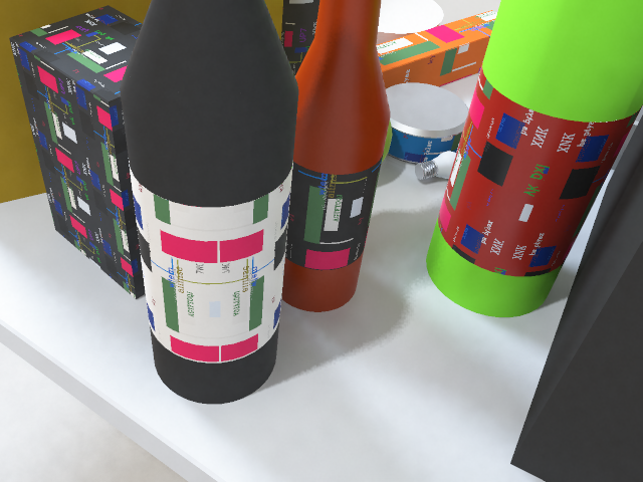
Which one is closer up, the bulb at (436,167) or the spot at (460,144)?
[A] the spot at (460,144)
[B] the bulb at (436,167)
[A]
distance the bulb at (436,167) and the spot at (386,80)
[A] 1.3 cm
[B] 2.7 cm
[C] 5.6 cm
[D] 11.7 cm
[D]
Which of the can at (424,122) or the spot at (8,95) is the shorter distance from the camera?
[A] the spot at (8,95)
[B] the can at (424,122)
[A]
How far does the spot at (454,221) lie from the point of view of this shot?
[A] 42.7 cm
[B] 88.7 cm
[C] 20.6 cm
[A]
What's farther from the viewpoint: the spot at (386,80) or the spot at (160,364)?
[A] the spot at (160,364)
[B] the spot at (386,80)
[B]
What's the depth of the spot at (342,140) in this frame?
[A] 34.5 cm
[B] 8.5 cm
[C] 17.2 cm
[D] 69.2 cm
[A]
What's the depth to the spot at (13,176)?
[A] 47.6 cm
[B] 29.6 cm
[A]
